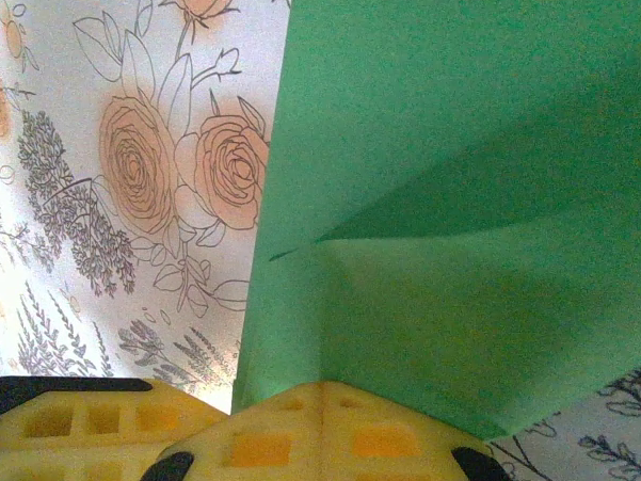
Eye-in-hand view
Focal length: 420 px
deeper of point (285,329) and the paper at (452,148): point (285,329)
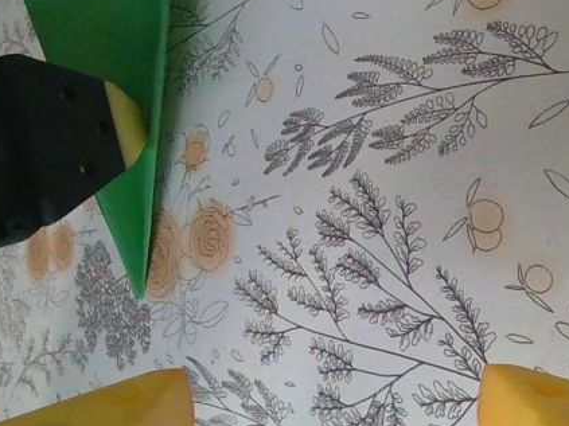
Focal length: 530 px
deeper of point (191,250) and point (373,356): point (191,250)
